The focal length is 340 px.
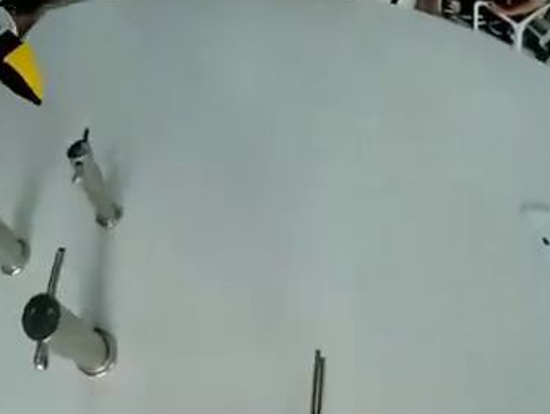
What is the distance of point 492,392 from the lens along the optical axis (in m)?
0.174

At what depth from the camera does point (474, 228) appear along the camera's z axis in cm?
25.2

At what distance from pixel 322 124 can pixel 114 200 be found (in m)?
0.178

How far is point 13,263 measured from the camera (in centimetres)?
18.1

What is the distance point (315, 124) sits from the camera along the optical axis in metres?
0.291

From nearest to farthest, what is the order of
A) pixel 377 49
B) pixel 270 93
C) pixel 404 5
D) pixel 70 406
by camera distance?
pixel 70 406 < pixel 270 93 < pixel 377 49 < pixel 404 5

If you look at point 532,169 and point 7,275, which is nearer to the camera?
point 7,275

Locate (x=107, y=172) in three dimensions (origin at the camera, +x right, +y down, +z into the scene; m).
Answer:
(-0.125, -0.030, 0.239)

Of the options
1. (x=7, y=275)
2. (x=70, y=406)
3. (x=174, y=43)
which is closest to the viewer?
(x=70, y=406)

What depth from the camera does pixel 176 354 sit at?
0.564ft

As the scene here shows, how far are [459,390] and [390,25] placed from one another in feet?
1.644

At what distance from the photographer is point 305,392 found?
0.168 metres

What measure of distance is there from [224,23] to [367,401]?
0.427 metres

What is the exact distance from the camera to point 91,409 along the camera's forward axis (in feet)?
0.479

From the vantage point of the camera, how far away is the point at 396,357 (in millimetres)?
184

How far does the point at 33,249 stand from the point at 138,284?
89mm

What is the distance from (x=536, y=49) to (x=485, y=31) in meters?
1.529

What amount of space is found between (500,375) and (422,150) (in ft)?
0.670

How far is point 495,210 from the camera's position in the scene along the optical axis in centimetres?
26.9

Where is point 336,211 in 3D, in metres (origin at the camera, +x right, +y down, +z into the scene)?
(0.043, 0.003, 0.240)

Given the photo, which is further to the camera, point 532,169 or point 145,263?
point 532,169

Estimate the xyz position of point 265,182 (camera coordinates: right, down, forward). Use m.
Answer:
(-0.007, -0.018, 0.247)
